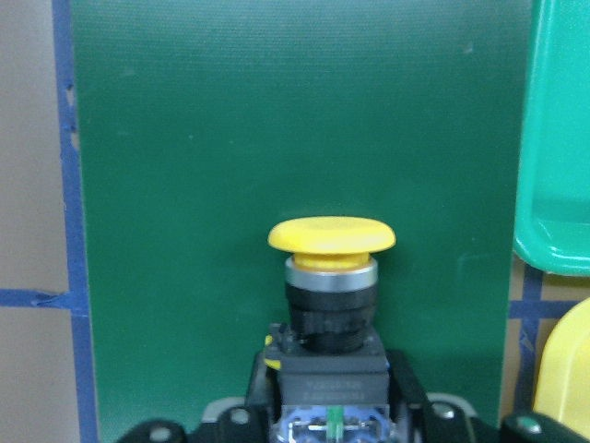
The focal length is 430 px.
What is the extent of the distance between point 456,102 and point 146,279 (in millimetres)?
121

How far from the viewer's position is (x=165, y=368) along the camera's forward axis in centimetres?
15.5

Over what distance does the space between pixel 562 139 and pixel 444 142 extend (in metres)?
0.10

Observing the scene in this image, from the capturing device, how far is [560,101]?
0.20 meters

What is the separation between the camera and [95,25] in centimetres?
13.8

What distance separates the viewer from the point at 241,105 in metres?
0.14

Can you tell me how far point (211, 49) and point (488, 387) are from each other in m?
0.15

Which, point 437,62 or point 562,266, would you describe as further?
point 562,266

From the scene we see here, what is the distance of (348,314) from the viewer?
0.13 m

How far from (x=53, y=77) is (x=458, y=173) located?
194 mm

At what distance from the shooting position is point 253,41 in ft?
0.46

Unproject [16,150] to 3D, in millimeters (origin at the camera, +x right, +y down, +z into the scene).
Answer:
(-142, -36, 216)

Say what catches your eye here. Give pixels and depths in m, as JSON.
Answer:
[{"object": "yellow button", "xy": [332, 277], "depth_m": 0.130}]

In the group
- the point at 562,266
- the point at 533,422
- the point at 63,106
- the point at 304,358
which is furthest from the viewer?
the point at 63,106

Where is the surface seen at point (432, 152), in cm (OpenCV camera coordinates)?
(4.5, -2.3, 14.3)

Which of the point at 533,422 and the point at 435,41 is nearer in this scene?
the point at 533,422

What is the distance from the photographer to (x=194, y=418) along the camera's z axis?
0.16 metres

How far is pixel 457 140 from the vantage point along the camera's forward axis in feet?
0.47
